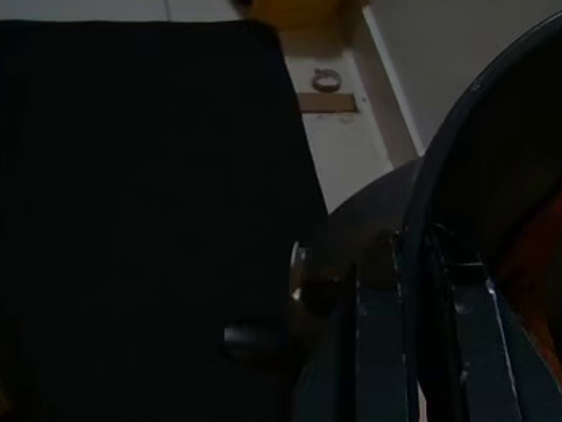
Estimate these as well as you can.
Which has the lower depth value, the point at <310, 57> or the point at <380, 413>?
the point at <380, 413>
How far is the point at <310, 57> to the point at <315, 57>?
~1.0 centimetres
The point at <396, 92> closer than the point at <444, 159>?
no
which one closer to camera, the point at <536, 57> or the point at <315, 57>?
the point at <536, 57>
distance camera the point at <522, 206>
~15.0 centimetres
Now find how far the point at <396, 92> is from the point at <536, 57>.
~108.2 centimetres
